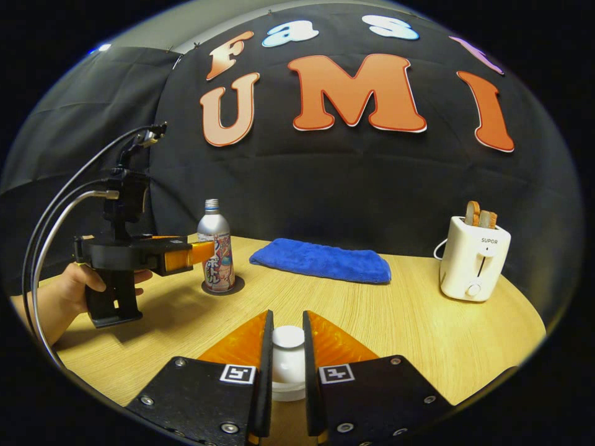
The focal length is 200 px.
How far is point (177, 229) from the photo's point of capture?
3.098 ft

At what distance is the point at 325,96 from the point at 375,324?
0.66 metres

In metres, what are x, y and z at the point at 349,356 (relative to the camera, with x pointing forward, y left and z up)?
(0.082, -0.030, -0.082)

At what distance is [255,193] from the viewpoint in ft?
2.28

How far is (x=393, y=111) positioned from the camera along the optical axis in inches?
16.26

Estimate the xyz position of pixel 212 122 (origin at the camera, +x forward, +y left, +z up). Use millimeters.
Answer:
(689, 355, 492)

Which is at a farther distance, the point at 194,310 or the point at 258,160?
the point at 258,160

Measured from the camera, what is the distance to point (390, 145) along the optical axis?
18.13 inches

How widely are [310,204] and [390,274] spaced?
338mm

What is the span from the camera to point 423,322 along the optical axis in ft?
0.82

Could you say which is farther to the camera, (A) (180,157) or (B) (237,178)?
(A) (180,157)

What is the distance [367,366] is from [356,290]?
0.36 m

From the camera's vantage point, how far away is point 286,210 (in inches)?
26.17

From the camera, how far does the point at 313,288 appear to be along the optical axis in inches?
16.06

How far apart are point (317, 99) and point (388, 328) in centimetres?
67.1

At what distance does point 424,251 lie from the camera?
516mm

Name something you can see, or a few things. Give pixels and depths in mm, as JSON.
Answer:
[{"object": "teacup lid", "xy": [288, 360], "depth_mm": 92}, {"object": "tabletop", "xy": [414, 322], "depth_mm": 257}]

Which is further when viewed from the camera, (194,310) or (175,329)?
(194,310)
